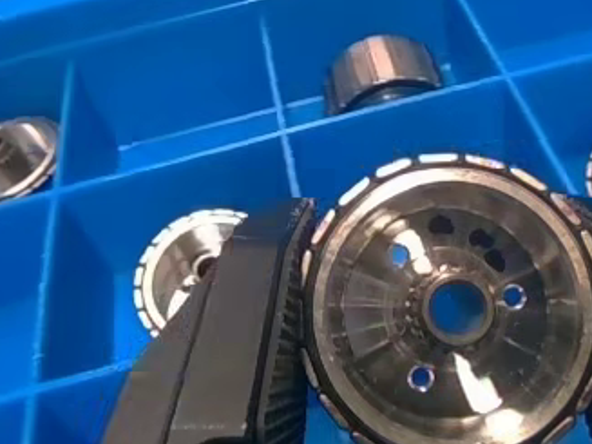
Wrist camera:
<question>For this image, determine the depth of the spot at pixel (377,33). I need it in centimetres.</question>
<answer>20.9cm</answer>
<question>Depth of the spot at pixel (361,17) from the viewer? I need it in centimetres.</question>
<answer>20.4cm</answer>
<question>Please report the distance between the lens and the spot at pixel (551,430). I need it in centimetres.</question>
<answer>7.9cm</answer>
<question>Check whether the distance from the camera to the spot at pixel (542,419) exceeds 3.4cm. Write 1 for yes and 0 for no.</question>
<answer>1</answer>
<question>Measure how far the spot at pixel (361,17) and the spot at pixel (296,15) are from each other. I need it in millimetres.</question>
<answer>19mm</answer>
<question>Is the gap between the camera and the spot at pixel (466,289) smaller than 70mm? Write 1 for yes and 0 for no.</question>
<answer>0</answer>
